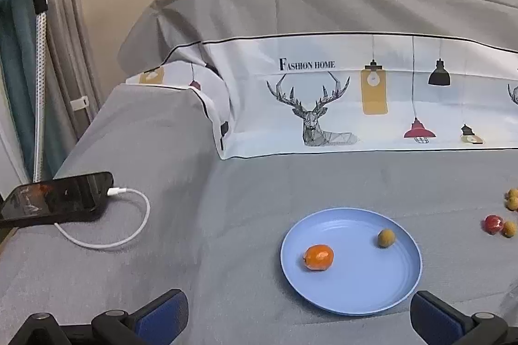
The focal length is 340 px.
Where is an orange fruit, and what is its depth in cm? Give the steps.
Location: (317, 257)
Edge pixels: (303, 257), (333, 257)
Size in the image = 333 - 303 = 30 px
Actual size ≈ 4.1 cm
Distance from the camera = focal length * actual size / size in the image = 340 * 4.1 / 30 = 46.5 cm
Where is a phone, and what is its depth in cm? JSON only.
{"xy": [75, 197], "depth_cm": 33.0}
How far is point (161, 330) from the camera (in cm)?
11.1
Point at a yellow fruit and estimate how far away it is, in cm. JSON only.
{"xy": [386, 236], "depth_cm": 49.6}
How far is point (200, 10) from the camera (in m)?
0.660
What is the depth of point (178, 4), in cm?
65.3
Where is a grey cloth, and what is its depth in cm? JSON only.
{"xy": [220, 220], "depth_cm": 55.8}
